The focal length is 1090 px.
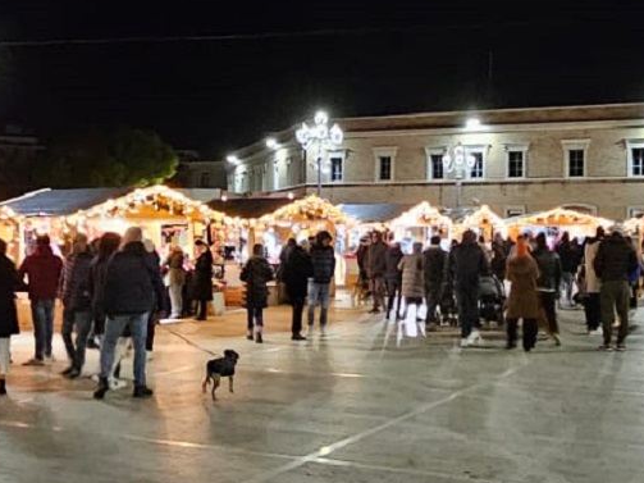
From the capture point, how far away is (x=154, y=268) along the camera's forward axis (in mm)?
10034

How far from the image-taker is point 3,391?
33.1ft

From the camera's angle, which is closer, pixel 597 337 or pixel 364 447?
pixel 364 447

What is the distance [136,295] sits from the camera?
986 cm

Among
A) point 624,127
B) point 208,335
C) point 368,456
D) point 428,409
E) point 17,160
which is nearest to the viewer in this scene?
point 368,456

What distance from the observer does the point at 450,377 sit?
12.0 m

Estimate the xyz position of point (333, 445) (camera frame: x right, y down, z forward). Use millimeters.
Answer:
(77, 1500, 8063)

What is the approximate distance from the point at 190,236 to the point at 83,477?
49.6ft

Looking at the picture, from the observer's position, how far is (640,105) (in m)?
52.9

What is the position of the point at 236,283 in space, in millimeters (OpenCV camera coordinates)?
(-1782, 874, 22454)

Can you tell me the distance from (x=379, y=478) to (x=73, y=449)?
2.23m

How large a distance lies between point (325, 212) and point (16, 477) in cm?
1900

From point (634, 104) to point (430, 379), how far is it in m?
44.0

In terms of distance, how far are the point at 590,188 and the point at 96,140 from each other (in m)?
23.4

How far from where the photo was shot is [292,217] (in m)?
24.1

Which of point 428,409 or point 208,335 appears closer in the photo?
point 428,409

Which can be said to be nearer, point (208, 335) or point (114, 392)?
point (114, 392)

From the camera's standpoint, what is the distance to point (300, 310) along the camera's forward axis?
15.7 metres

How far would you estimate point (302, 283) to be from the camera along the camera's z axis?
15.8m

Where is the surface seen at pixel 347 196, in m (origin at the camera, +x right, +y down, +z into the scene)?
(1.21, -2.26, 56.43)

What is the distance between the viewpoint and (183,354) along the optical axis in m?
13.8

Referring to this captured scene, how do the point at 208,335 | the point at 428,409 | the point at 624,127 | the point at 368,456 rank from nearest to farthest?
the point at 368,456 → the point at 428,409 → the point at 208,335 → the point at 624,127

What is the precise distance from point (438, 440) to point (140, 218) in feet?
41.0
